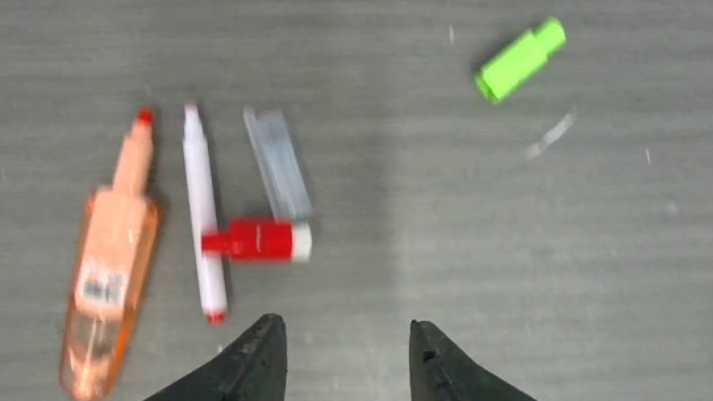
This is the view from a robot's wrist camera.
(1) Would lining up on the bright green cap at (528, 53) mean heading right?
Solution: yep
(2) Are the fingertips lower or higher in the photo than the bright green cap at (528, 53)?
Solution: lower
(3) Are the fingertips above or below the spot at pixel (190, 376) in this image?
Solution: above
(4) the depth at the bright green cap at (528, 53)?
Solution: 0.207m
